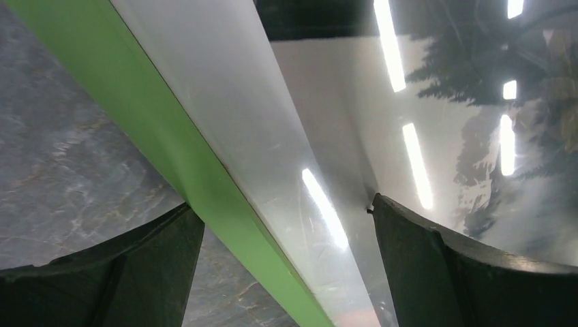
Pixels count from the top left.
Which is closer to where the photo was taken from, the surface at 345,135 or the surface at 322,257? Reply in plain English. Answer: The surface at 345,135 is nearer the lens.
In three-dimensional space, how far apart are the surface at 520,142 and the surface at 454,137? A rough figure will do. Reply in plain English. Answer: My estimate is 36 mm.
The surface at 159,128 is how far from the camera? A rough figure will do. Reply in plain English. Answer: About 114 mm.
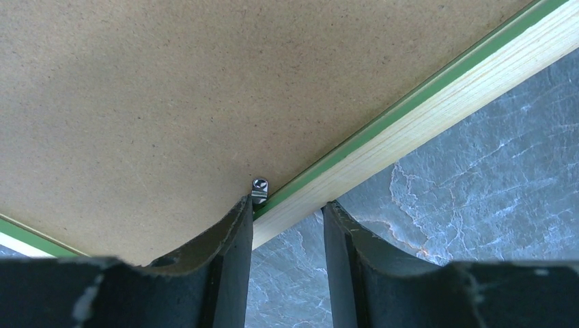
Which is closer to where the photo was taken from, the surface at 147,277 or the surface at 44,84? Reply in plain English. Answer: The surface at 147,277 is nearer the lens.
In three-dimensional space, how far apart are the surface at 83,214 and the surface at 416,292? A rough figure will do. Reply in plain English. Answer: My estimate is 200 mm.
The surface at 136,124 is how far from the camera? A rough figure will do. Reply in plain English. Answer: About 133 mm.
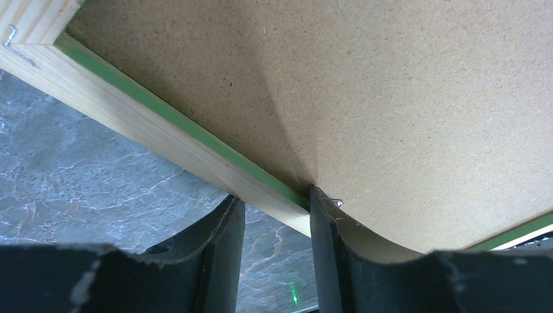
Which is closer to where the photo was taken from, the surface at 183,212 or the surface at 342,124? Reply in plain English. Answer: The surface at 342,124 is nearer the lens.
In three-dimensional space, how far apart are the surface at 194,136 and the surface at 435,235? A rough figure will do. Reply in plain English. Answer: My estimate is 217 mm.
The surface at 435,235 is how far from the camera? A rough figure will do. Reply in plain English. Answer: About 235 mm.
